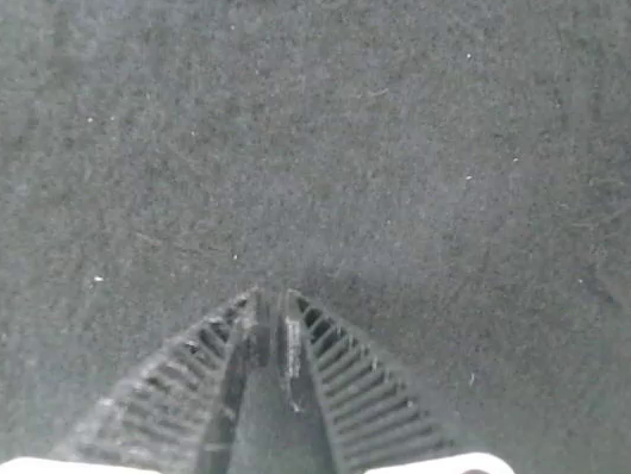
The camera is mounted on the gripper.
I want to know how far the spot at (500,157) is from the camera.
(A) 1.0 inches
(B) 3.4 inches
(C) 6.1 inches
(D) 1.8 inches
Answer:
C
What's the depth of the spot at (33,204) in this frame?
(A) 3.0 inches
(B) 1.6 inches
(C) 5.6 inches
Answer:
C
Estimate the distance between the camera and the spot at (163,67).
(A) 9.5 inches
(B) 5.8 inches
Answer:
B
